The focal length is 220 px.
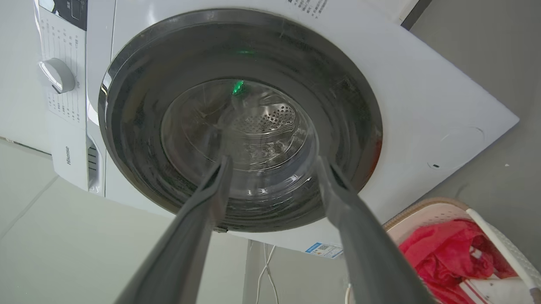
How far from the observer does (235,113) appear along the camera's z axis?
434 millimetres

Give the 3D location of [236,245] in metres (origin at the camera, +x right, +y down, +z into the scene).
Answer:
(-0.241, 0.657, 1.518)

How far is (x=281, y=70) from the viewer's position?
1.024ft

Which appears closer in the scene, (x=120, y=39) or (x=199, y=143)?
(x=120, y=39)

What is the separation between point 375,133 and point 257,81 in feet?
0.71

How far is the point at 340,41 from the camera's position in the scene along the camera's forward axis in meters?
0.31

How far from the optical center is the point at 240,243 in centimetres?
152.7

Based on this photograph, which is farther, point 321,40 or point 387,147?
point 387,147

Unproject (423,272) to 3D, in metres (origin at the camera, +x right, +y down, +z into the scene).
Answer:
(0.300, 0.238, 0.412)

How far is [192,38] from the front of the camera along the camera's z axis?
0.28m

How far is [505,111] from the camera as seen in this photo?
399 millimetres

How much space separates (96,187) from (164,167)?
0.715 ft

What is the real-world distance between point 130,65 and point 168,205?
1.083 ft

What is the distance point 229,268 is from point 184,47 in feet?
4.77

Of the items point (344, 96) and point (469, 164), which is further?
point (469, 164)

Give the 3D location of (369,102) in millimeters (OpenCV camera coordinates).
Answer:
(151, -76, 326)

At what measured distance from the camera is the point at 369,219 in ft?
0.25

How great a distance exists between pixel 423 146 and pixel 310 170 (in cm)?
24.4

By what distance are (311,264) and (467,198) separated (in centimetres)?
66.3

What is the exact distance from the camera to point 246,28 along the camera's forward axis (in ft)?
0.89

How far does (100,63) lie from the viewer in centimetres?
35.4
